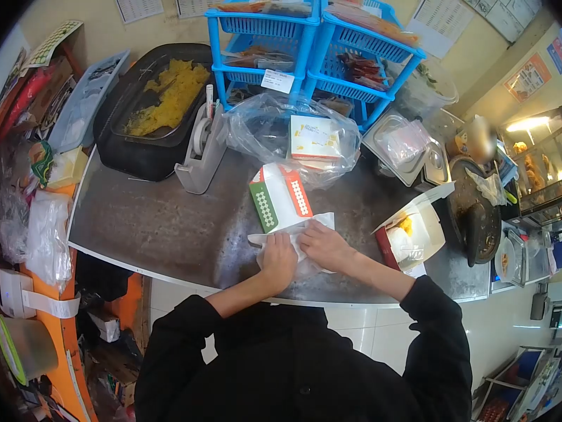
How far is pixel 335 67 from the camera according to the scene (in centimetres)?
45.7

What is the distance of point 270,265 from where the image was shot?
36.3cm

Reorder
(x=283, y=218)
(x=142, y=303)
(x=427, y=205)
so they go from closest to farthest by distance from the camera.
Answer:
(x=283, y=218) → (x=427, y=205) → (x=142, y=303)

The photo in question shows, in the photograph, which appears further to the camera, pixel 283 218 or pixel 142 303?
pixel 142 303

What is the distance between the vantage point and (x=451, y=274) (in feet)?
1.673

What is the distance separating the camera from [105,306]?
1034 mm

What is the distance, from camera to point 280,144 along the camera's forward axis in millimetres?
534

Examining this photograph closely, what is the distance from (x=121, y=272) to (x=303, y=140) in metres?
1.311

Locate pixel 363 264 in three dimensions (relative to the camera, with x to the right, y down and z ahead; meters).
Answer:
(0.140, 0.091, 0.345)

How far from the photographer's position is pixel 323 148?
439 mm

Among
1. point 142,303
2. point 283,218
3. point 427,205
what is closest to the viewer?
point 283,218

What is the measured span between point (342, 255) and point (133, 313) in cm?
132.9

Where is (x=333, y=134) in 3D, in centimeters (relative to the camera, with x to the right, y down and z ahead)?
(11.8, -17.2, 45.6)

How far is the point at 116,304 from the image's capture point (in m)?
1.020

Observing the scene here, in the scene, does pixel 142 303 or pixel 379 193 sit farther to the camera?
pixel 142 303

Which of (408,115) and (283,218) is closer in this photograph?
(283,218)

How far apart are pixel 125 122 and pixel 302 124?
563 mm

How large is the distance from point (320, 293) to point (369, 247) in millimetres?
168

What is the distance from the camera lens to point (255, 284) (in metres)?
0.338

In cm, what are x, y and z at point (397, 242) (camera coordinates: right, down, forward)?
(27.1, 7.3, 45.0)

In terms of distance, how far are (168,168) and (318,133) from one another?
379 millimetres

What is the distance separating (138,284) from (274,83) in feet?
4.200

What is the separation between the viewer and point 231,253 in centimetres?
46.2
